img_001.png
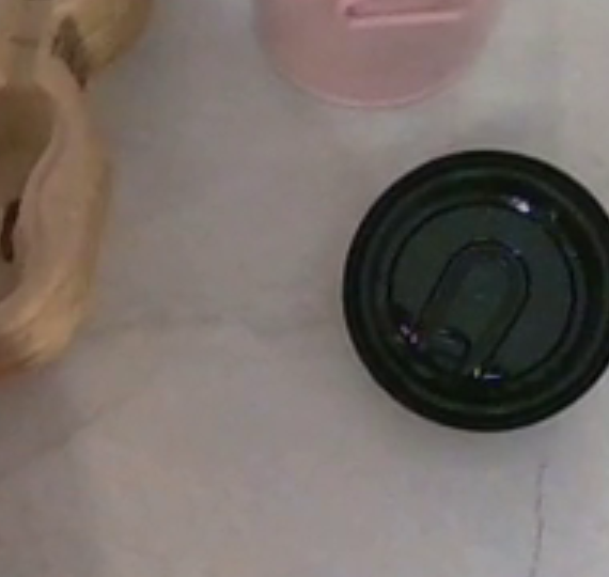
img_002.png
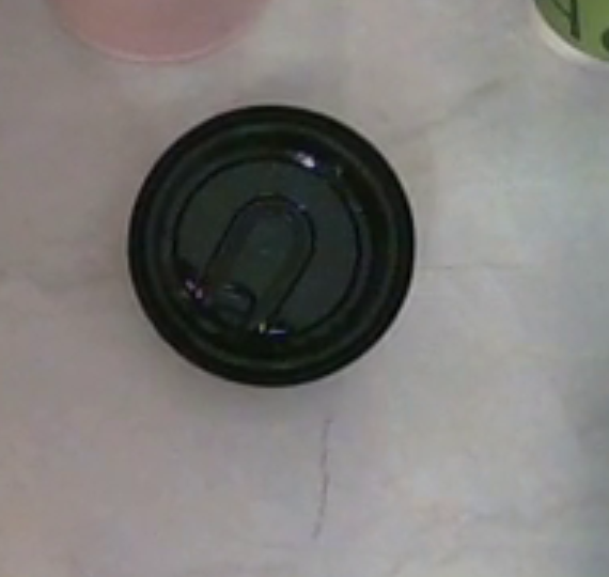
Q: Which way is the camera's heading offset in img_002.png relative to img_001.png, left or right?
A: right
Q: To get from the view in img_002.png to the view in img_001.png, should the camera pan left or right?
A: left
